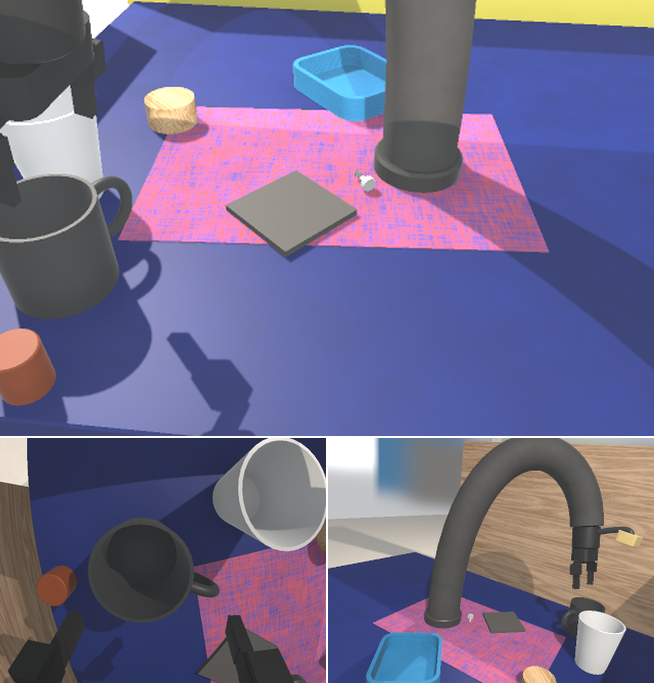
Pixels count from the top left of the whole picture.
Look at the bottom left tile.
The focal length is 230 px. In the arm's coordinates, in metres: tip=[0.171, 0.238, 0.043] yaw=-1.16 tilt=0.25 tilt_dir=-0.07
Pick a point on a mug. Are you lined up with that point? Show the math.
Mug: at (144, 571)
Spot straight below the gripper: (148, 572)
Error right in the image ≈ -0.005 m
Error up in the image ≈ 0.001 m
Image right, in the arm's axes = (cos(yaw), sin(yaw)) = (cos(-1.16), sin(-1.16)) = (0.399, -0.917)
Image up, in the arm's axes = (-sin(yaw), cos(yaw)) = (0.917, 0.399)
Move = error right × image right + error up × image up = -0.005 × (0.399, -0.917) + 0.001 × (0.917, 0.399) = (-0.001, 0.005) m
Target = tip + move = (0.171, 0.238) + (-0.001, 0.005) = (0.170, 0.243) m
Distance to move = √((-0.001)² + 0.005²) = 0.005 m
Lined up (within 0.02 m)? 0.005 < 0.02, so yes
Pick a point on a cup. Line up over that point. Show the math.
Cup: at (274, 494)
Spot straight below the gripper: (148, 572)
Error right in the image ≈ 0.131 m
Error up in the image ≈ 0.086 m
Image right, in the arm's axes = (cos(yaw), sin(yaw)) = (cos(-1.16), sin(-1.16)) = (0.399, -0.917)
Image up, in the arm's axes = (-sin(yaw), cos(yaw)) = (0.917, 0.399)
Move = error right × image right + error up × image up = 0.131 × (0.399, -0.917) + 0.086 × (0.917, 0.399) = (0.131, -0.086) m
Target = tip + move = (0.171, 0.238) + (0.131, -0.086) = (0.302, 0.152) m
Distance to move = √(0.131² + (-0.086)²) = 0.157 m
Lined up before the move (within 0.02 m)? 0.157 ≥ 0.02, so no
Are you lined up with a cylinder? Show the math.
Cylinder: at (56, 585)
Spot straight below the gripper: (148, 572)
Error right in the image ≈ -0.092 m
Error up in the image ≈ -0.005 m
Image right, in the arm's axes = (cos(yaw), sin(yaw)) = (cos(-1.16), sin(-1.16)) = (0.399, -0.917)
Image up, in the arm's axes = (-sin(yaw), cos(yaw)) = (0.917, 0.399)
Move = error right × image right + error up × image up = -0.092 × (0.399, -0.917) + (-0.005) × (0.917, 0.399) = (-0.041, 0.082) m
Target = tip + move = (0.171, 0.238) + (-0.041, 0.082) = (0.130, 0.320) m
Distance to move = √((-0.041)² + 0.082²) = 0.092 m
Lined up (within 0.02 m)? 0.092 ≥ 0.02, so no
